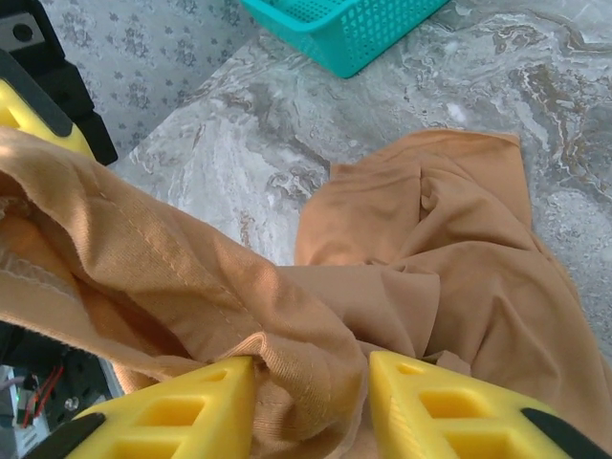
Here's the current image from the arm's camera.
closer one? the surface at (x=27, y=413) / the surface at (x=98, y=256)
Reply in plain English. the surface at (x=98, y=256)
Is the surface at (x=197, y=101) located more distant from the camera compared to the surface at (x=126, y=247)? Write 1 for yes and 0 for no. 1
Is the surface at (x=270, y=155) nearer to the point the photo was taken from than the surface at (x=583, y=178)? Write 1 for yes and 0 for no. 0
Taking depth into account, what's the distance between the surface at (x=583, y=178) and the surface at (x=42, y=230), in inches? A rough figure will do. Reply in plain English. That's roughly 14 inches.
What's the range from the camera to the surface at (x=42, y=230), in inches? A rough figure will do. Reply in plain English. The depth is 3 inches.
